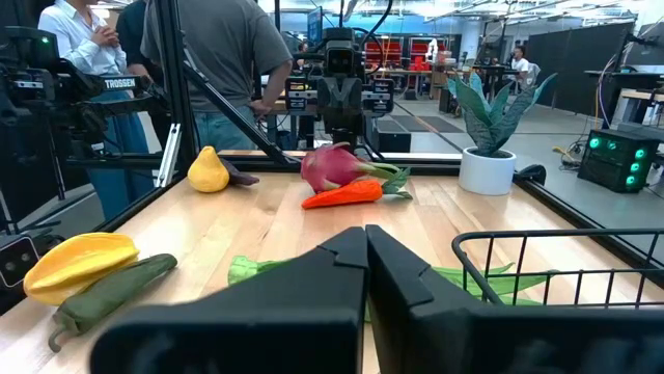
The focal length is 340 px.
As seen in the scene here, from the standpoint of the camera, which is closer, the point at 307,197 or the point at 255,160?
the point at 307,197

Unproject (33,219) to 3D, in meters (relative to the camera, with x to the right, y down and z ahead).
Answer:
(-2.350, 0.260, 2.608)

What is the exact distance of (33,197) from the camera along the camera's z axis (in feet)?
8.131

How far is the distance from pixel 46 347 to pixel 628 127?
4.760m

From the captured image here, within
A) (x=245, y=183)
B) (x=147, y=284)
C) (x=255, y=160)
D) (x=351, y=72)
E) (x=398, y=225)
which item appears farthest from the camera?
(x=255, y=160)

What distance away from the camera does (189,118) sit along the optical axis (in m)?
0.783

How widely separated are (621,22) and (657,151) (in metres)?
2.070

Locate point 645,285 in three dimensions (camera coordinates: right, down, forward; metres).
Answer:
(0.369, 0.116, 0.390)

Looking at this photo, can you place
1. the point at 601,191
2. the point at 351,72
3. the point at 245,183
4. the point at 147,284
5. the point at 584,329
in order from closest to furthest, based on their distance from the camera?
the point at 584,329, the point at 147,284, the point at 351,72, the point at 245,183, the point at 601,191

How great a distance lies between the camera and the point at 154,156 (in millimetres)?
841

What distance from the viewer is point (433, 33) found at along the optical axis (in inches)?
187.50

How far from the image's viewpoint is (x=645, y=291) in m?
0.380

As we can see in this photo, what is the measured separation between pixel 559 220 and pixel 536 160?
375.4 cm

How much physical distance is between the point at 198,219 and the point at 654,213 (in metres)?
3.634

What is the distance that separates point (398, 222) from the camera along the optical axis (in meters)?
0.542

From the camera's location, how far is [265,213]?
0.573m

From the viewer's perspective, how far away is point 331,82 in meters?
0.575

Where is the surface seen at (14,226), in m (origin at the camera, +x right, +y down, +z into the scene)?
(-2.270, 0.288, 2.365)

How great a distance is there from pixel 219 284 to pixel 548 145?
16.128 ft

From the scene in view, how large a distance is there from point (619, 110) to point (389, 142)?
10.752 ft

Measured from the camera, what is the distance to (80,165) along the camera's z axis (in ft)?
2.601

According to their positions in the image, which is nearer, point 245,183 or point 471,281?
point 471,281

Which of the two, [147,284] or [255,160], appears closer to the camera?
[147,284]
